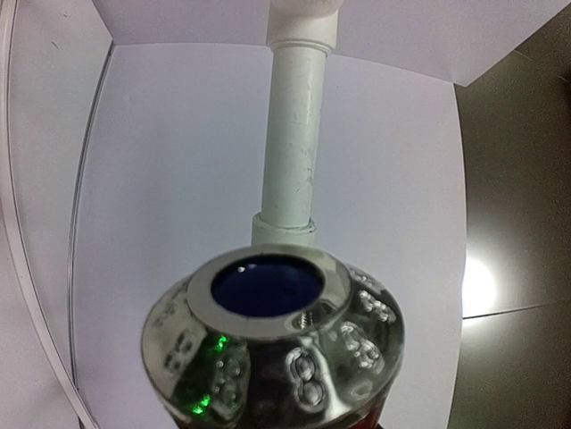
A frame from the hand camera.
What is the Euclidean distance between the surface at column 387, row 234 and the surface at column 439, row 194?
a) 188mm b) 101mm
a
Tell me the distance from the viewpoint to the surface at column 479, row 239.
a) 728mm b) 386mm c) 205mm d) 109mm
a
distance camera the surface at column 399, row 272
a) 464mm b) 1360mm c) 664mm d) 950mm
c
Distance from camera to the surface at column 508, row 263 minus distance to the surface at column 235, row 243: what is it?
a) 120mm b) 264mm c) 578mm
a
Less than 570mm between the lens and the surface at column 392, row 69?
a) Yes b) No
b
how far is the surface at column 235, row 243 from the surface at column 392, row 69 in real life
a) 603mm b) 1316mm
a
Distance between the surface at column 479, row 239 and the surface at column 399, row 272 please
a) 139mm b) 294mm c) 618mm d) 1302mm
b
